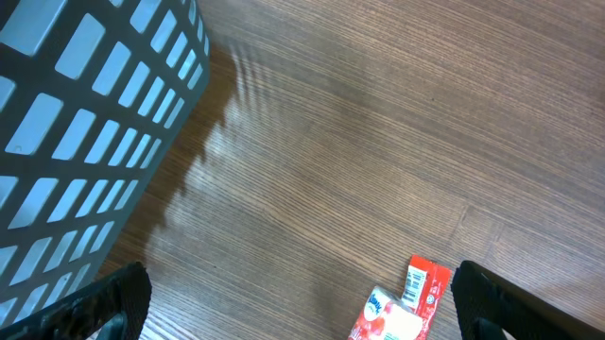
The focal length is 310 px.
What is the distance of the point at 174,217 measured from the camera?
0.932 feet

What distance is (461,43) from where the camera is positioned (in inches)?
11.74

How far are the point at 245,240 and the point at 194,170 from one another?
81mm

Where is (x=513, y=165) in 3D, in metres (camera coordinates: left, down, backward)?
(-0.197, -0.005, -0.285)

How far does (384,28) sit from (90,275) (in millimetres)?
347

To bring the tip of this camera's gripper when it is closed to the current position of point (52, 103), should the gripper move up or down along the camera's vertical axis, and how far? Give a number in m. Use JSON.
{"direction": "up", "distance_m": 0.061}

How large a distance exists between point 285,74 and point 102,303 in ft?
0.848

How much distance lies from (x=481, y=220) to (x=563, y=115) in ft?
0.428

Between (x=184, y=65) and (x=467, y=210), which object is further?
(x=467, y=210)

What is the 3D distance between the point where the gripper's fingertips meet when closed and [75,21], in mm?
126

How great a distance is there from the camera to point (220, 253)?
0.919 ft

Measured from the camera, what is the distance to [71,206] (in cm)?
17.0

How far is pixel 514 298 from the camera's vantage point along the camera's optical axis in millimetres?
69

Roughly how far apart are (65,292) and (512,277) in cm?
36.7

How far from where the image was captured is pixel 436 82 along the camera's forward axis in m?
0.294

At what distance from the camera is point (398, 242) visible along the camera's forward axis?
0.279 m

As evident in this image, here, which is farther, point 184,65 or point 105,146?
point 184,65

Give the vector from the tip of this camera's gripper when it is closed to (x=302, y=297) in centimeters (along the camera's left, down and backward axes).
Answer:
(-0.1, 8.1, -18.0)

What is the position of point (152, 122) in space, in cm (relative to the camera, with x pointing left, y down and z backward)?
(10.5, -3.4, -21.3)

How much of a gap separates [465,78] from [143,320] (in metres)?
0.318

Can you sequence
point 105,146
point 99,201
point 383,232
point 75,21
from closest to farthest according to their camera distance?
point 75,21
point 105,146
point 99,201
point 383,232

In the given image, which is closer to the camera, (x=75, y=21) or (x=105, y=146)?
(x=75, y=21)

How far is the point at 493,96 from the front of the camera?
29.2 centimetres

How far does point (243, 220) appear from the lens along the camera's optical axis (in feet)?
0.928

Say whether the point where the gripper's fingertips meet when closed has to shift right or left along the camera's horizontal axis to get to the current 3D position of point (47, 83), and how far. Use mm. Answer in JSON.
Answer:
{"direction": "left", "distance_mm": 97}

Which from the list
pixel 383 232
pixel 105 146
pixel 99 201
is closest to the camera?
pixel 105 146

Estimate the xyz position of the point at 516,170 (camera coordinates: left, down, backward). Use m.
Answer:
(-0.200, 0.000, -0.285)
